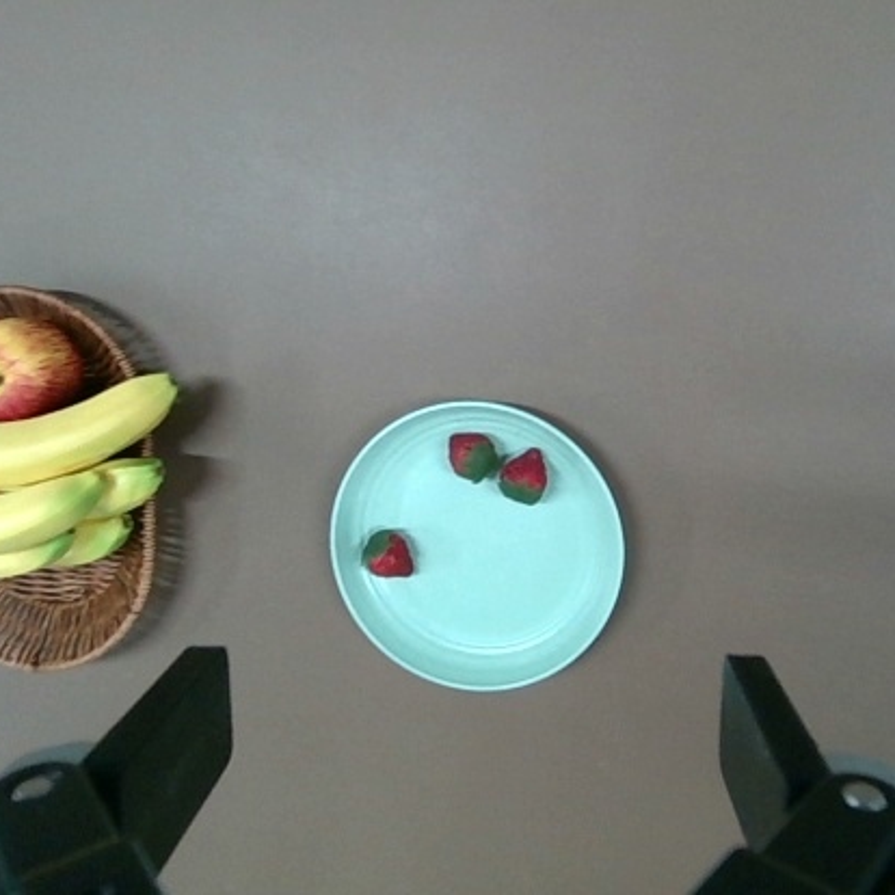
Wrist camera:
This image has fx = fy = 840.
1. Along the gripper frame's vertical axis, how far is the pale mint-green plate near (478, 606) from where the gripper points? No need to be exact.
5 inches down.
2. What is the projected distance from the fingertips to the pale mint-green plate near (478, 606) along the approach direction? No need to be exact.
16 inches.
